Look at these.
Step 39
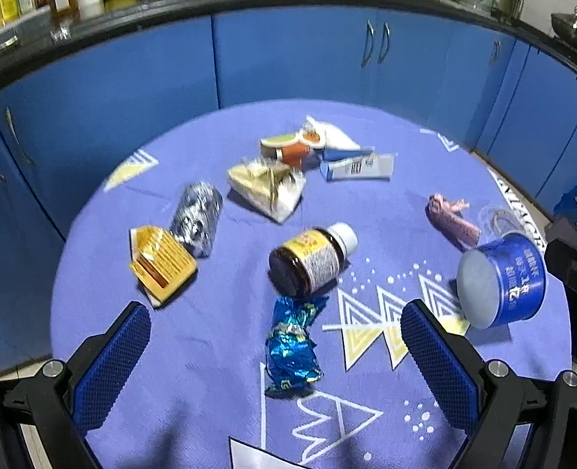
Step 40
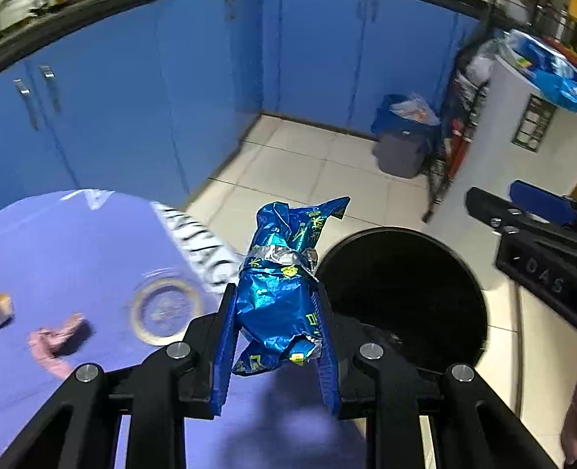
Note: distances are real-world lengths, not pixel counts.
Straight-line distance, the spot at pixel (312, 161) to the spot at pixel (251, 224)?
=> 43.8 cm.
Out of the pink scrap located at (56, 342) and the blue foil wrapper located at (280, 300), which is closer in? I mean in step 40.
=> The blue foil wrapper.
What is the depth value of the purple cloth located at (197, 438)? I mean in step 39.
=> 16.6 cm.
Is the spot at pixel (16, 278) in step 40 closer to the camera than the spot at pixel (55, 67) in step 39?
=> Yes.
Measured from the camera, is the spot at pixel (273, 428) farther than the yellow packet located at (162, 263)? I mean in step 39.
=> No.
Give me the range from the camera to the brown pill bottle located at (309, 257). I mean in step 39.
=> 21.9 cm.
